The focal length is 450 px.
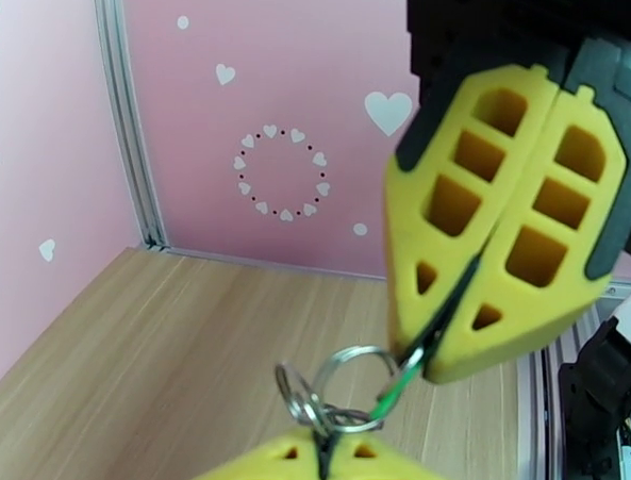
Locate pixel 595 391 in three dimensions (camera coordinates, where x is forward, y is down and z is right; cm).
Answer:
(34.9, 15.0, 27.2)

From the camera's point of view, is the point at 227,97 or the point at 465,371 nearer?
the point at 465,371

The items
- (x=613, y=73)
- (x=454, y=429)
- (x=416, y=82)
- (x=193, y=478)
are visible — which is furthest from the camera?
(x=416, y=82)

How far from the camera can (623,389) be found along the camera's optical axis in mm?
316

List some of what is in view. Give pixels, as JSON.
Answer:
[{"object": "keyring", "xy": [337, 392]}, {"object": "green-tagged key", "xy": [404, 379]}]

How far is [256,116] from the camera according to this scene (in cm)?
69.2

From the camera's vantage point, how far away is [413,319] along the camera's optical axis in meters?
0.078

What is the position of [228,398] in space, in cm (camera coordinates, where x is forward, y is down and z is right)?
(50.2, 18.9, -10.4)

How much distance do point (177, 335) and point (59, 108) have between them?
0.417 m

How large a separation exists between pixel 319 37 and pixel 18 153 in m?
0.490

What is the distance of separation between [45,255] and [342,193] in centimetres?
50.2

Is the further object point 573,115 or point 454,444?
point 454,444

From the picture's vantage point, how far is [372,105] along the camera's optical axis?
2.058 feet

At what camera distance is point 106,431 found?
1.496ft

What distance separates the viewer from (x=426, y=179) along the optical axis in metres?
0.083

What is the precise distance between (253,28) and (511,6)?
0.609 meters

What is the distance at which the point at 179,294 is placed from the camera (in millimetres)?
682

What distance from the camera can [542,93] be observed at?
0.255 feet
